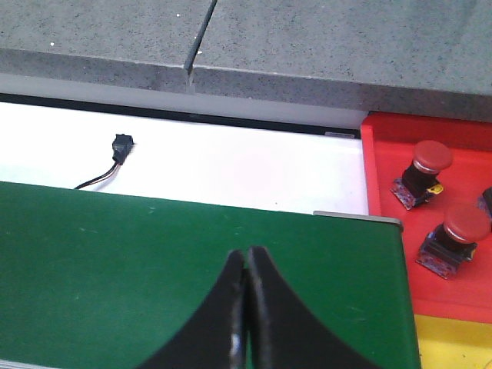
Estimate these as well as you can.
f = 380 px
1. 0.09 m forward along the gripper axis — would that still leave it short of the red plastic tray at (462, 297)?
Yes
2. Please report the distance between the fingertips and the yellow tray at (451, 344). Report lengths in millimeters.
It's 304 mm.
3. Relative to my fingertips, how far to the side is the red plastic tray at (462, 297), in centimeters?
Probably 20.2 cm to the right.
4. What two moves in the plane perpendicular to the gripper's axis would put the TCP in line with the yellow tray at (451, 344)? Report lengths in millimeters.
You'd move 178 mm to the right and 184 mm down.
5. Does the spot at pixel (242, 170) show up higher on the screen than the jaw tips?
Yes.
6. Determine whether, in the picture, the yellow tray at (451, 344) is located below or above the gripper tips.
In the picture, the yellow tray at (451, 344) is below the gripper tips.
